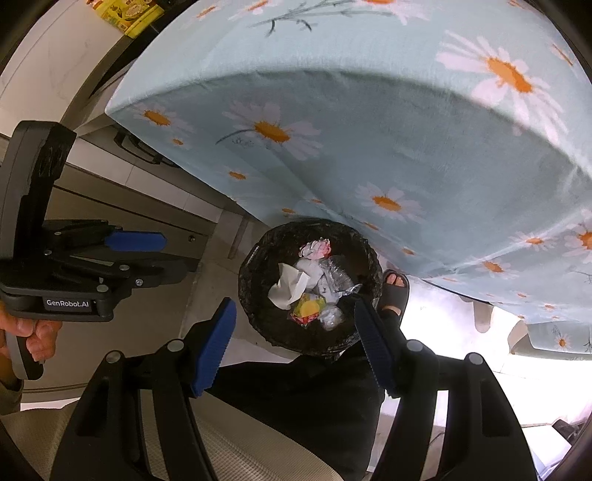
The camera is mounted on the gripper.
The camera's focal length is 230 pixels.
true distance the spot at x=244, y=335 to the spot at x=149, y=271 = 36.8 inches
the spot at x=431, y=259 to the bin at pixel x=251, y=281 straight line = 12.4 inches
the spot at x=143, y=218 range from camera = 28.2 inches
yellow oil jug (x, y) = no yellow oil jug in this image
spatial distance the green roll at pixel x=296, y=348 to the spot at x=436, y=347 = not visible
